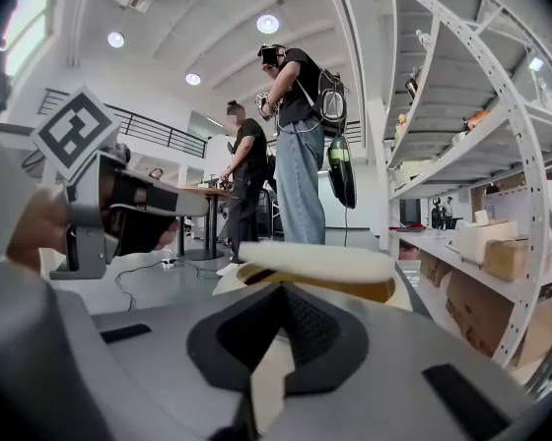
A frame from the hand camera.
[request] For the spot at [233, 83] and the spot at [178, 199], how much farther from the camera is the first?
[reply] Seen from the camera, the spot at [233, 83] lies further off than the spot at [178, 199] by about 4.12 m.
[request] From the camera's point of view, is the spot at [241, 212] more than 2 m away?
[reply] no
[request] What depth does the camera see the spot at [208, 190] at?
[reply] Looking through the camera, the spot at [208, 190] is about 1.38 m away.
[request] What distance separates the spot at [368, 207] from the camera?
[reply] The depth of the spot at [368, 207] is 4.08 m.
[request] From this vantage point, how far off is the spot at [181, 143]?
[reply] The depth at the spot at [181, 143] is 4.58 m.
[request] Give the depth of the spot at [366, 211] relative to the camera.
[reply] The depth at the spot at [366, 211] is 4.11 m.
